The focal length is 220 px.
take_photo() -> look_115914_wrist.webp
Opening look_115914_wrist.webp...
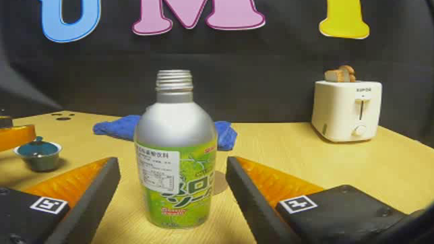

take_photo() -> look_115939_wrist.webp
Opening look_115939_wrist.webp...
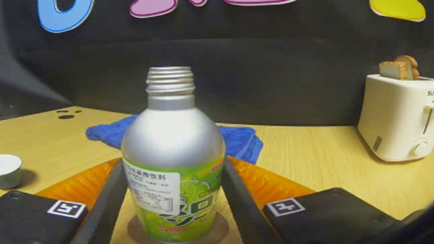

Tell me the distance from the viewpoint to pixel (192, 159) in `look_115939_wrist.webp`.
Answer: The distance from the camera to pixel (192, 159) in `look_115939_wrist.webp` comes out to 111 mm.
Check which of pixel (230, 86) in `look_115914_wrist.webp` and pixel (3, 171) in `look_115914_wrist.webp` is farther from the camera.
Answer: Of the pair pixel (230, 86) in `look_115914_wrist.webp` and pixel (3, 171) in `look_115914_wrist.webp`, the one farther out is pixel (230, 86) in `look_115914_wrist.webp`.
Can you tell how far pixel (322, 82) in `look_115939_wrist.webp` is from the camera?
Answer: The photo places pixel (322, 82) in `look_115939_wrist.webp` at a depth of 408 mm.
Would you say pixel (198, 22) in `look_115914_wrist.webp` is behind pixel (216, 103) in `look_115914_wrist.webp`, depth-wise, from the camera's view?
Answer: no
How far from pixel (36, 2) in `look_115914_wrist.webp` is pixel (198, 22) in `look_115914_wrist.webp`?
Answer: distance from pixel (198, 22) in `look_115914_wrist.webp` to pixel (36, 2) in `look_115914_wrist.webp` is roughly 676 mm
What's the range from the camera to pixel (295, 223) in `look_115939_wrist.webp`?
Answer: Pixel (295, 223) in `look_115939_wrist.webp` lies at roughly 76 mm from the camera.
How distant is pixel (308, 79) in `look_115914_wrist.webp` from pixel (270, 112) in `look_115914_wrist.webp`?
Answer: Pixel (308, 79) in `look_115914_wrist.webp` lies at a distance from pixel (270, 112) in `look_115914_wrist.webp` of about 151 mm.
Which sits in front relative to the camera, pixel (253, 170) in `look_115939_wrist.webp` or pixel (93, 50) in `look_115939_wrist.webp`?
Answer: Checking pixel (253, 170) in `look_115939_wrist.webp` against pixel (93, 50) in `look_115939_wrist.webp`, the one with less depth is pixel (253, 170) in `look_115939_wrist.webp`.
